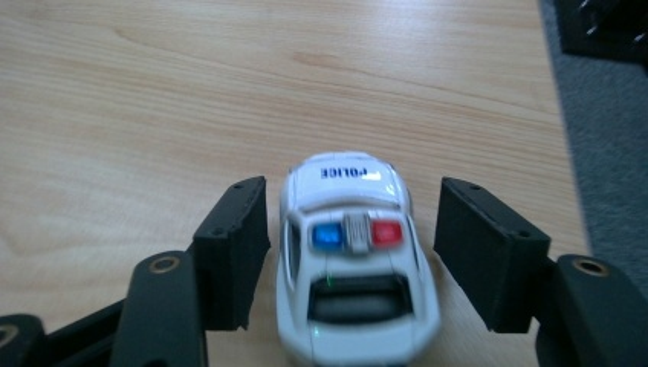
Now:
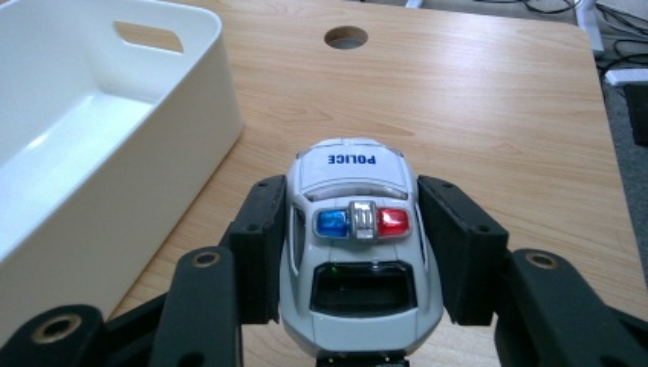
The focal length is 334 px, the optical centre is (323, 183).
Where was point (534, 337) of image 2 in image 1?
on the gripper
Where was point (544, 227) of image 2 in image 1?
[434, 88]
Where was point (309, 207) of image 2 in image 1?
moved
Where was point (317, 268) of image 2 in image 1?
moved
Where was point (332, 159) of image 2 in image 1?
moved
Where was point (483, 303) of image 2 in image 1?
on the gripper
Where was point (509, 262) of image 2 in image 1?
on the gripper
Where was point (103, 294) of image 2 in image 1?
out of view
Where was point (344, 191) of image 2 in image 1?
moved
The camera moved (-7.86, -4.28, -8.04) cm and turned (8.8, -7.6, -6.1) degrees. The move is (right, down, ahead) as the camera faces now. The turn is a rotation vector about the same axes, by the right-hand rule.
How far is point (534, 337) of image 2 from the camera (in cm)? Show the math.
In image 1: it moves with the camera, so can't triangulate
Depth by eye ~ 5.5 cm
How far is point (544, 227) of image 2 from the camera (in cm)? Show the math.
In image 1: (434, 88)
Lens distortion: small
Corrected for the turn = (434, 88) rotated by (-8.8, 7.6, 6.1) degrees = (489, 153)
Shift in y = 153 - 227 = -74 px
Pixels from centre = 153 - 183 = -30 px
Depth = (focal length * move down - pixels from centre * move ahead) / shift = (334 * (-4.28) - (-30) * (-8.04)) / (-74) = (-1429.52 - 241.2) / (-74) = -1670.72 / (-74) = 22.6 cm
